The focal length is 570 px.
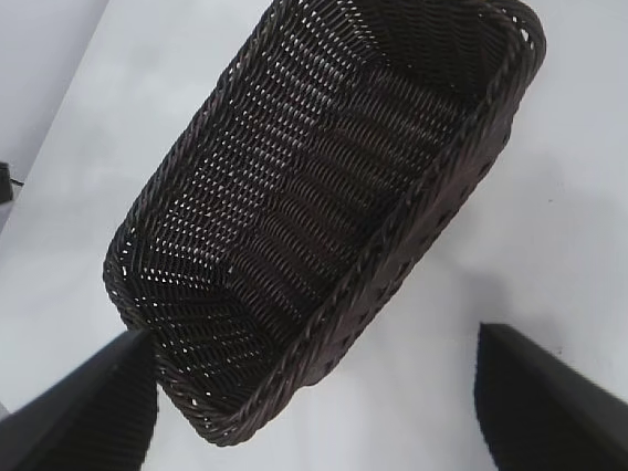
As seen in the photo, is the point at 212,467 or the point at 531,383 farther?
the point at 212,467

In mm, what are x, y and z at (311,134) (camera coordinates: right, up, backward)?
(-2, 77, -427)

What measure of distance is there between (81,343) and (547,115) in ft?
1.402

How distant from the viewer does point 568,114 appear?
349 millimetres

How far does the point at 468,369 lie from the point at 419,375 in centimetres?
3.0

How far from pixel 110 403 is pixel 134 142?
52.7 cm

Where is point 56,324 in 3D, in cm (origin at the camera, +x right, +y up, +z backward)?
(-24.5, -8.5, -54.3)

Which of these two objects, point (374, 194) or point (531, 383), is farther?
point (374, 194)

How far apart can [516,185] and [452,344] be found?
0.108 meters

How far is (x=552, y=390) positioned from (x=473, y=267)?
0.898ft

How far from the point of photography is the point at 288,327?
0.390 metres

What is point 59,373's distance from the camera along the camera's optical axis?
516 mm

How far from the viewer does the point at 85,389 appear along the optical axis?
0.092m

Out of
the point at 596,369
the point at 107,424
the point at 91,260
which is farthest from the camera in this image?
the point at 91,260

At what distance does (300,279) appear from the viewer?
0.397 metres

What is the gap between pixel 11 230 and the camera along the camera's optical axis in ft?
2.103

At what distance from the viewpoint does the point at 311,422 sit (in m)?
0.377

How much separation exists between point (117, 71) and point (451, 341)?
19.70 inches

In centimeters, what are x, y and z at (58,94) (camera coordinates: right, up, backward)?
(-32.2, 17.8, -71.0)

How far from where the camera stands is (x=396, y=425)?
34.9 centimetres

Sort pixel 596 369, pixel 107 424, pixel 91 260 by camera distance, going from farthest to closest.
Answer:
pixel 91 260 → pixel 596 369 → pixel 107 424

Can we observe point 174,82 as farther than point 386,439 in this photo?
Yes

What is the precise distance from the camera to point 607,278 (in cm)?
31.8
